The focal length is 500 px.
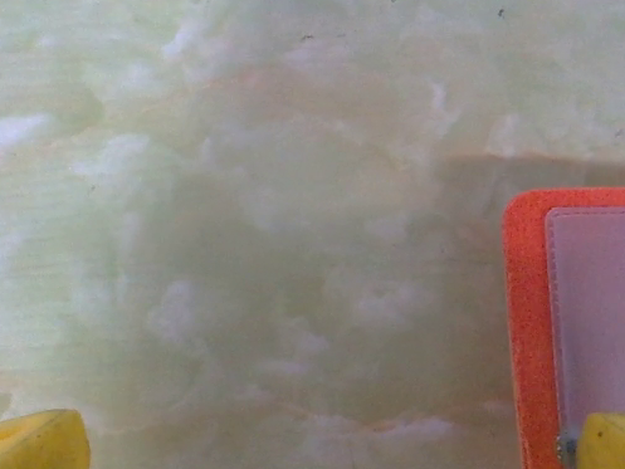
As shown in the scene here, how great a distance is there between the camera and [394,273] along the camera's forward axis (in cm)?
11.9

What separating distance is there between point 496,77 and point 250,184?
0.225ft

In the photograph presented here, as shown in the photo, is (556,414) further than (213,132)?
No

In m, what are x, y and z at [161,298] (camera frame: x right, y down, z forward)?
(-0.036, 0.015, 0.118)

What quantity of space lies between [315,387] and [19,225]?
80mm

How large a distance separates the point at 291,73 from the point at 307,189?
0.030m

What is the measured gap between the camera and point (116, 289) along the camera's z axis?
4.63 inches

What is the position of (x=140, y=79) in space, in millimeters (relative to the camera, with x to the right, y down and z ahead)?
(-43, -38, 125)

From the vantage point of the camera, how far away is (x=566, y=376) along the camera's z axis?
0.101 meters

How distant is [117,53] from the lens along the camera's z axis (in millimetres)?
126

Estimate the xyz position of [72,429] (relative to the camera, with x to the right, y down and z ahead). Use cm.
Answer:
(-4.3, 3.5, 8.9)

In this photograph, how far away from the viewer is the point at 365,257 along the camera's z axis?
12.0cm

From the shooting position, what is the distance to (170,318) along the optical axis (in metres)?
0.117

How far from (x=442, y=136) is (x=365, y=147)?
20 mm

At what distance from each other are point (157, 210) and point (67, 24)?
53 mm

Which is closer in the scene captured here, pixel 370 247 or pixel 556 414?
pixel 556 414

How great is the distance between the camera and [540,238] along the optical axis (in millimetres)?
99

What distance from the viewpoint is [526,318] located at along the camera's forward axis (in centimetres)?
9.8

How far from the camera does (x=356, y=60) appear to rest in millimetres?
127

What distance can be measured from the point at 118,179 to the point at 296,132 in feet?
0.146
